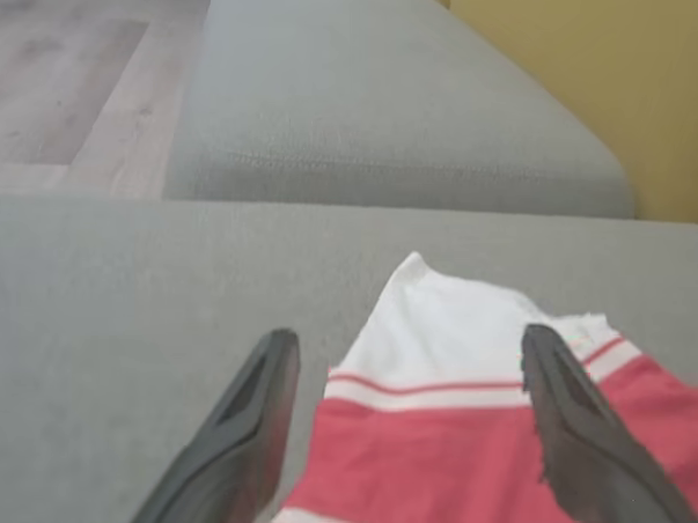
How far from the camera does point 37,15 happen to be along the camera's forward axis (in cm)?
212.2

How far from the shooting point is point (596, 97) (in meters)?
0.848

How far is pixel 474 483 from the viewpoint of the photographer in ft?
0.741

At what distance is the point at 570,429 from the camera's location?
7.8 cm

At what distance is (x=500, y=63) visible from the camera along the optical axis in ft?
3.146

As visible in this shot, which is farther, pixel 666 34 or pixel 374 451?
pixel 666 34

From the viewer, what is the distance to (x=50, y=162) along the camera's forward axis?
1241 mm

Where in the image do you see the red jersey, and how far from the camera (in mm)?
(417,468), 228 mm

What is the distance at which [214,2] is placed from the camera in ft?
3.913

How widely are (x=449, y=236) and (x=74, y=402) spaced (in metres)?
0.266

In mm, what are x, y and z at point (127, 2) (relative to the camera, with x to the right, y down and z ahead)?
(-899, -1058, 2451)

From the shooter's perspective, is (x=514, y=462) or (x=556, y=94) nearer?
(x=514, y=462)

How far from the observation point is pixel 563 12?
95.9cm

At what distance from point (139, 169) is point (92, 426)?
3.629 ft

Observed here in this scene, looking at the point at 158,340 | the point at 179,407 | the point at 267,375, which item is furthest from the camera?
the point at 158,340

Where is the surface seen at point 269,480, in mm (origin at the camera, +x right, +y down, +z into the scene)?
(-12, 33, 84)

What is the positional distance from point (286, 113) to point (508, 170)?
0.848 feet

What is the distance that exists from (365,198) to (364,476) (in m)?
0.420
